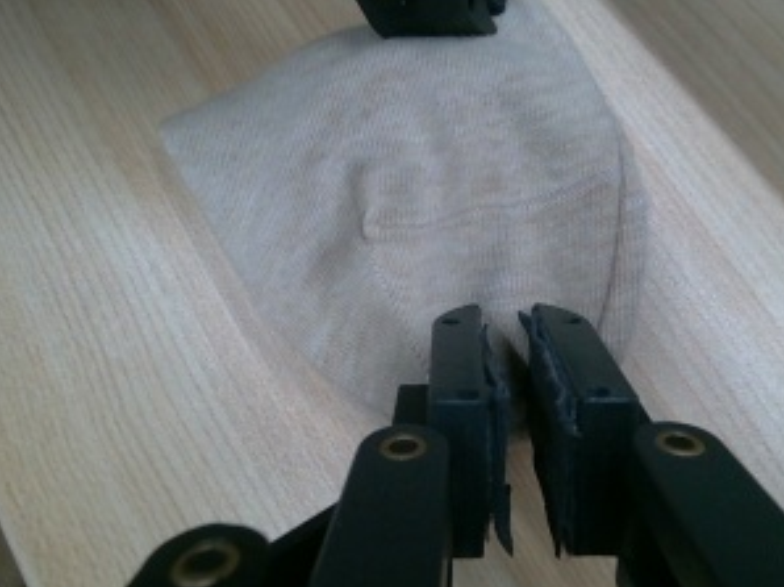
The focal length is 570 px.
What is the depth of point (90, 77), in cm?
13.9
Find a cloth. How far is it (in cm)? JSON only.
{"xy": [409, 175], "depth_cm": 9.9}
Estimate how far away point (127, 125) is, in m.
0.136
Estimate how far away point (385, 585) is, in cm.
4.6
